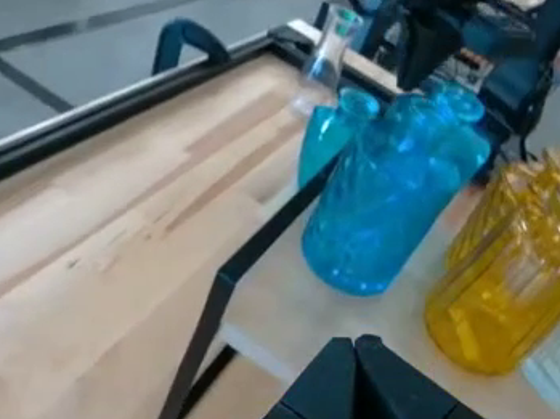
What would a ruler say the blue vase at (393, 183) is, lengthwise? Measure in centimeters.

about 11.4 cm

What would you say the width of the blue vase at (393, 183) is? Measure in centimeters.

about 6.2 cm

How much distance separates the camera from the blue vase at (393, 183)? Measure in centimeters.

about 26.9 cm

